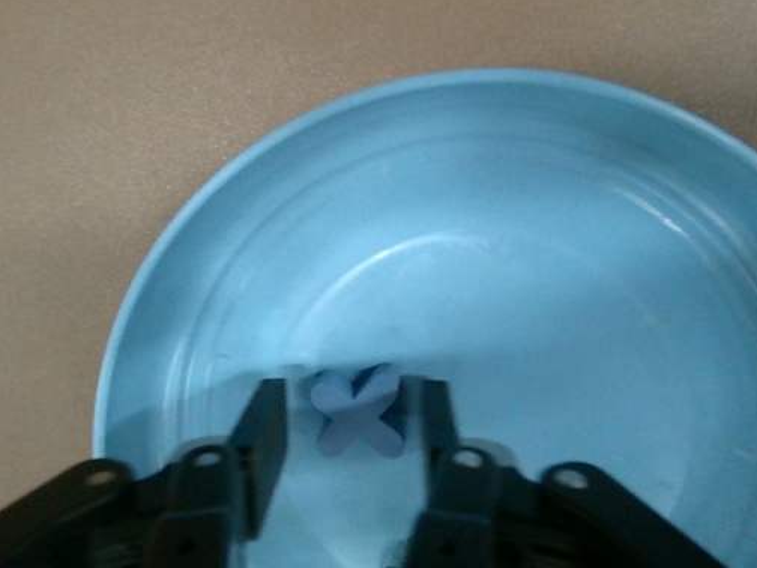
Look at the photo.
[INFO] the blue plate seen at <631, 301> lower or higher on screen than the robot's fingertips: higher
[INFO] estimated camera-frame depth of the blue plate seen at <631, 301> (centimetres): 15.7
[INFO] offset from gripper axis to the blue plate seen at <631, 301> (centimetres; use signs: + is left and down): -7.6, -3.9
